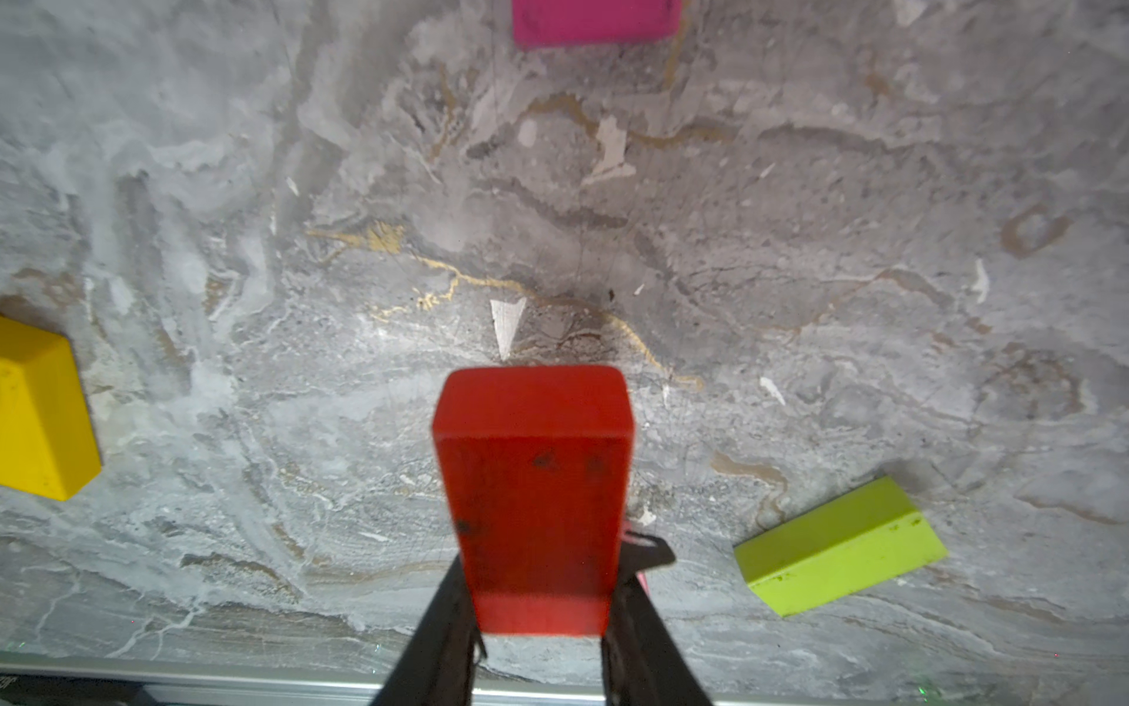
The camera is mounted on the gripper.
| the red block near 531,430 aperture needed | 3 centimetres |
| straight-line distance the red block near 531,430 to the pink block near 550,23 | 6 centimetres |
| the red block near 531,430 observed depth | 5 centimetres |
